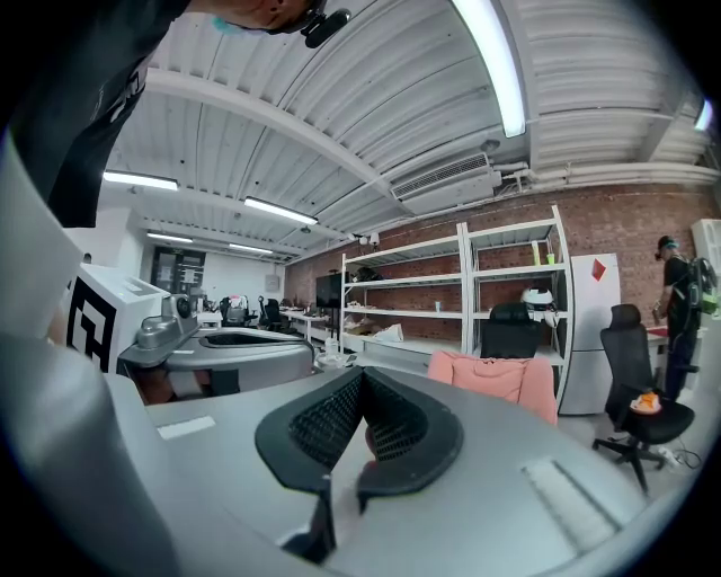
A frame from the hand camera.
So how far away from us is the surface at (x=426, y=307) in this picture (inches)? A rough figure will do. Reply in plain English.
Measured from the camera, the surface at (x=426, y=307) is 102 in away.
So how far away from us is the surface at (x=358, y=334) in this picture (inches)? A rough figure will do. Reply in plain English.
Measured from the camera, the surface at (x=358, y=334) is 109 in away.
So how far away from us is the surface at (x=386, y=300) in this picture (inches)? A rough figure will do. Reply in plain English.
Measured from the camera, the surface at (x=386, y=300) is 123 in away.
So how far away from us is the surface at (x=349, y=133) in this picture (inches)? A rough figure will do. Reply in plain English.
Measured from the camera, the surface at (x=349, y=133) is 59 in away.
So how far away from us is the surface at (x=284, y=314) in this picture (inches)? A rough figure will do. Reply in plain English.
Measured from the camera, the surface at (x=284, y=314) is 186 in away.
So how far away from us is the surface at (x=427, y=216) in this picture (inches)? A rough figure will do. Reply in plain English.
Measured from the camera, the surface at (x=427, y=216) is 101 in away.
